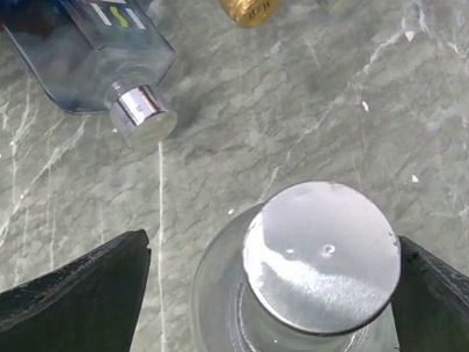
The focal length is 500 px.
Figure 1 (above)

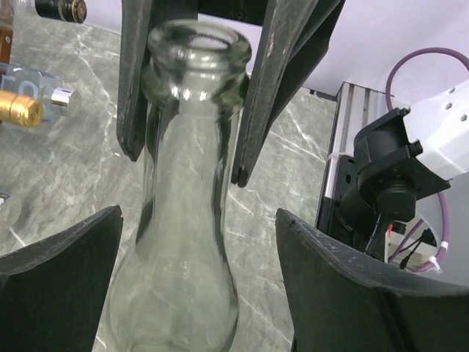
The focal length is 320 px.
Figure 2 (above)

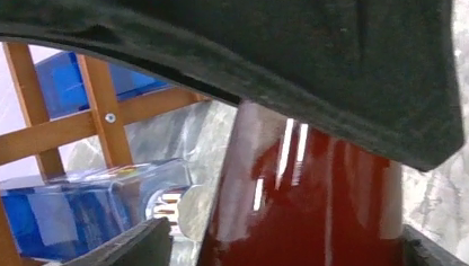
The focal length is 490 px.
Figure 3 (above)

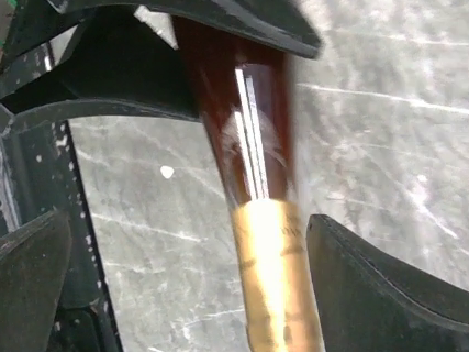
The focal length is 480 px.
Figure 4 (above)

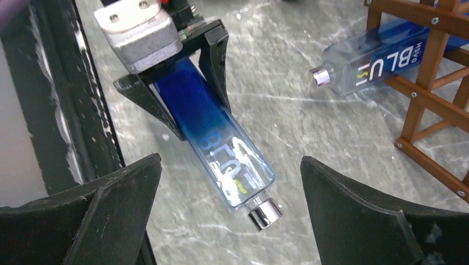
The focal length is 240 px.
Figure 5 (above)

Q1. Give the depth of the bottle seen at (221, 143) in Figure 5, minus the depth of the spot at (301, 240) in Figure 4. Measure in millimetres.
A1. 64

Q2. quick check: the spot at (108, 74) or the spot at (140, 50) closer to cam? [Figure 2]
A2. spot at (140, 50)

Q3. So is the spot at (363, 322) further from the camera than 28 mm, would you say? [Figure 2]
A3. Yes

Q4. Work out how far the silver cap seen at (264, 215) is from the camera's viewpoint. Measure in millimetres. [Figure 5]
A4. 234

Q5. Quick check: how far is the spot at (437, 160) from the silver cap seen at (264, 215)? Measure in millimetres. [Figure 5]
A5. 390

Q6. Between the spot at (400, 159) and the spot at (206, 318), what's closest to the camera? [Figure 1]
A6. spot at (206, 318)

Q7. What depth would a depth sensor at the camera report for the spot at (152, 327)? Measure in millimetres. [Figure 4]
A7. 385

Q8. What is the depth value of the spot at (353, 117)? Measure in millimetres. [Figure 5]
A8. 422

